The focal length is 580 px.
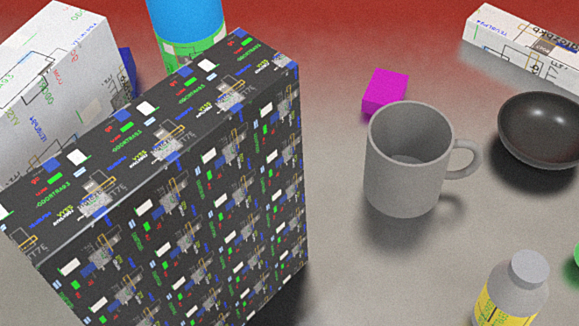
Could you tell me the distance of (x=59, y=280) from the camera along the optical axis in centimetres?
32.0

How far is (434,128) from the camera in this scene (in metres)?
0.617

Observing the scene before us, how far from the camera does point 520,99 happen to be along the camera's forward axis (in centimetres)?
69.3

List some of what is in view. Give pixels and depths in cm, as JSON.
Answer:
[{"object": "bowl", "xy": [547, 130], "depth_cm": 69.1}, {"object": "block", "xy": [384, 89], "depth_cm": 71.9}, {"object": "bottle", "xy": [511, 298], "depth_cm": 47.9}, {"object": "box", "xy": [173, 209], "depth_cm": 36.6}]

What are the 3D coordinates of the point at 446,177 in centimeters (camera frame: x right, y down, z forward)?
(17.3, 1.6, 63.2)

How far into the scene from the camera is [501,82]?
747 millimetres

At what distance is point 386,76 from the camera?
732 mm

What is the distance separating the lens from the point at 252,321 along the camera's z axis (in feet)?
1.875

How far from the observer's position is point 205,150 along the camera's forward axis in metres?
0.357

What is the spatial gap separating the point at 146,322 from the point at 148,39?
0.515 m

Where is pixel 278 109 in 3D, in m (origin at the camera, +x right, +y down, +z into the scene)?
(-0.007, -0.037, 0.396)

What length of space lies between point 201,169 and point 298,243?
0.216m

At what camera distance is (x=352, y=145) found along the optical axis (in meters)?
0.697

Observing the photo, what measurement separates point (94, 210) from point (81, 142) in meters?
0.052

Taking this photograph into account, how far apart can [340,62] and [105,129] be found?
48.1cm
